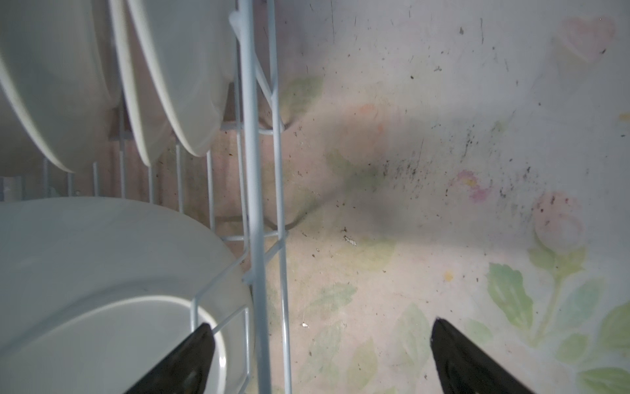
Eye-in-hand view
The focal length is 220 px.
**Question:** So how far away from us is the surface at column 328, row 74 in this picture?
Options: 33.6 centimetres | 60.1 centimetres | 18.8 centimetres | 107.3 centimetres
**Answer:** 18.8 centimetres

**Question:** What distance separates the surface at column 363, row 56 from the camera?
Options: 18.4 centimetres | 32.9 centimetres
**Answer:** 18.4 centimetres

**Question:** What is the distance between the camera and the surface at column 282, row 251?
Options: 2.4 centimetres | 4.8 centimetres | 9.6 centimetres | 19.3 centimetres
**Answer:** 19.3 centimetres

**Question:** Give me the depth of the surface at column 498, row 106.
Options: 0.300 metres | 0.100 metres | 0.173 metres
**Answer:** 0.173 metres

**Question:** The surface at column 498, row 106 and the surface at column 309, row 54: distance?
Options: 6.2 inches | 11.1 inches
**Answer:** 6.2 inches

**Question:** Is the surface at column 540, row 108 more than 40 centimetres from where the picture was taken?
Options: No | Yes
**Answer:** No

